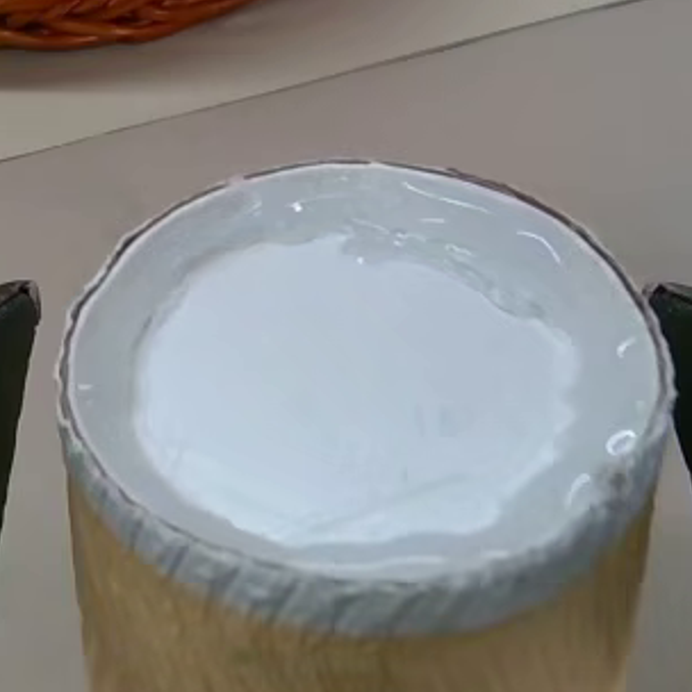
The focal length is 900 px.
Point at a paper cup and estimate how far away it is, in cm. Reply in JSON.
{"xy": [365, 392], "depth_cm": 7.6}
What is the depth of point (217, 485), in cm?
6.9
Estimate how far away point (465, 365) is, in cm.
7.7
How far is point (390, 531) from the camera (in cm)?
6.3
